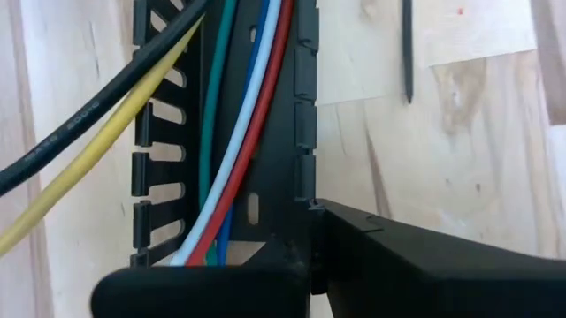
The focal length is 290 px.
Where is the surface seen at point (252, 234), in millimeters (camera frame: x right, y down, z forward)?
(-13, 31, 119)

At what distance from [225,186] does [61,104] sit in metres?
0.084

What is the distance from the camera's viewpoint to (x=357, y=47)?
11.3 cm

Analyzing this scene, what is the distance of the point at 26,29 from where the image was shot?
12.6 centimetres

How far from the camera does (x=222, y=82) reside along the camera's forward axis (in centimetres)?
12.3

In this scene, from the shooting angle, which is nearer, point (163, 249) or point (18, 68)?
point (163, 249)

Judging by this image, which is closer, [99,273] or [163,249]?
[163,249]

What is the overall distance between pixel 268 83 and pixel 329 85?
2.4 centimetres

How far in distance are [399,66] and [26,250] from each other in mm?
179

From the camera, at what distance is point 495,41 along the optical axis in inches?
4.26

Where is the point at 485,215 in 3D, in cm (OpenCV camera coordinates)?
(7.8, 2.1, 11.0)

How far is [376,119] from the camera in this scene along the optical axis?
11.3 centimetres

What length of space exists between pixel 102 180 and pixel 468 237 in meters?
0.153

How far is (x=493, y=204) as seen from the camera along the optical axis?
0.110 m

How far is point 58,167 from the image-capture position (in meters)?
0.129

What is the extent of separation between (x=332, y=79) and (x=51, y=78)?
0.122 m

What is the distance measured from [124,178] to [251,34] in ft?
0.273

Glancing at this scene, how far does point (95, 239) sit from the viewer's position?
0.125 m

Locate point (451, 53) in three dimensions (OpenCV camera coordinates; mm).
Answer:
(65, -41, 110)

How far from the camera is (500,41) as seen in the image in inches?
4.25

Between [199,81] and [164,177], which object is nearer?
[164,177]
